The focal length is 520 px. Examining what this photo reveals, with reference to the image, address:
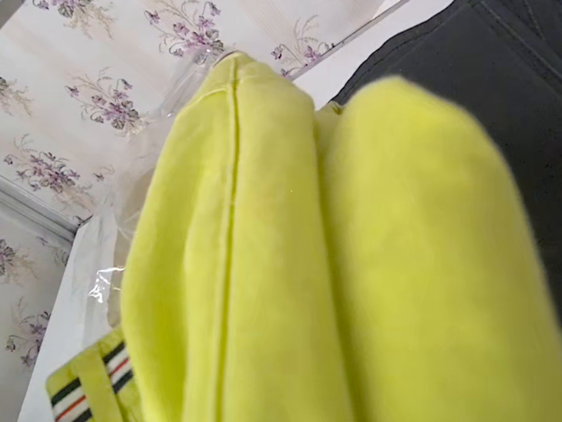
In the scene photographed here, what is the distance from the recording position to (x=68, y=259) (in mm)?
1018

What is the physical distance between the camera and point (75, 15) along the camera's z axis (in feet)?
2.513

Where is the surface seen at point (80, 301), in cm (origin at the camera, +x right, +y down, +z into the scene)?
(-34.3, 13.8, 89.7)

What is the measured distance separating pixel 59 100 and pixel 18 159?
178 mm

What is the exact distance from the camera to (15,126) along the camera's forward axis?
925mm

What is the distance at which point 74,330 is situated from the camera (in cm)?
86.3

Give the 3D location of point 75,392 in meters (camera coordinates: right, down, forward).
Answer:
(-0.104, 0.083, 0.270)

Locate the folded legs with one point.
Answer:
(363, 325)

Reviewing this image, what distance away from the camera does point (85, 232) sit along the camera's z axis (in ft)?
3.356

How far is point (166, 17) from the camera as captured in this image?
0.768 metres

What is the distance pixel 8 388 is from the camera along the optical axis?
943 millimetres

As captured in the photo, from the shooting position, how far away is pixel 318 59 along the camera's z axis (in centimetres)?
77.0
